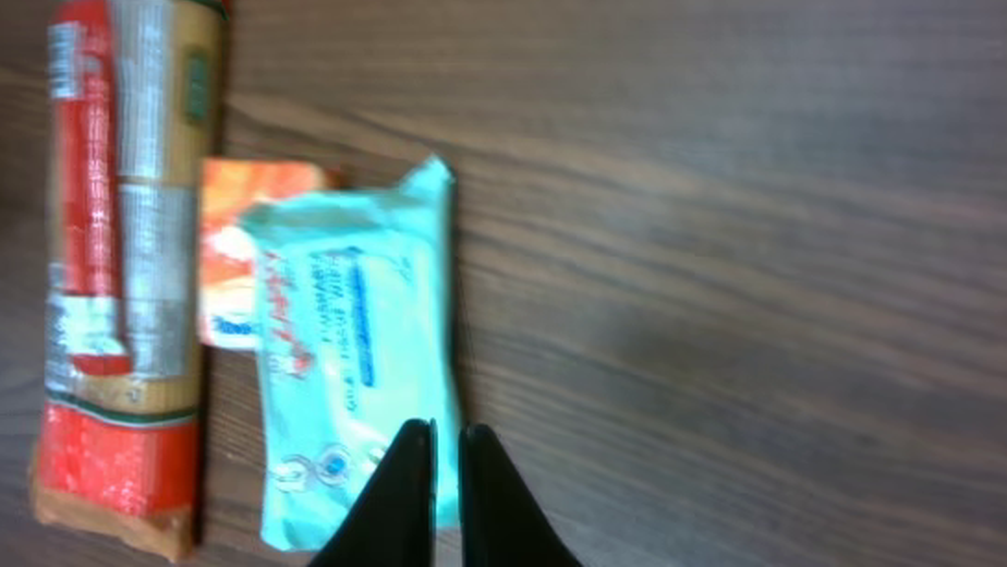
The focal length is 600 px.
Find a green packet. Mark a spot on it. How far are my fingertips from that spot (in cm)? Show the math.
Where the fingertips would meet: pixel (451, 452), depth ≈ 9.5 cm
Green packet: pixel (353, 244), depth ≈ 20.7 cm
Ahead = object depth - fingertip depth = 20.7 - 9.5 = 11.2 cm
Right of the fingertips ≈ -3.4 cm
Down from the fingertips ≈ -3.1 cm
Distance = sqrt(ahead^2 + right^2 + down^2) = sqrt(11.2^2 + (-3.4)^2 + (-3.1)^2) = 12.1 cm
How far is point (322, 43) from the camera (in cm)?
25.1
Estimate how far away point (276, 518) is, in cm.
21.3
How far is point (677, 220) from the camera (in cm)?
19.7
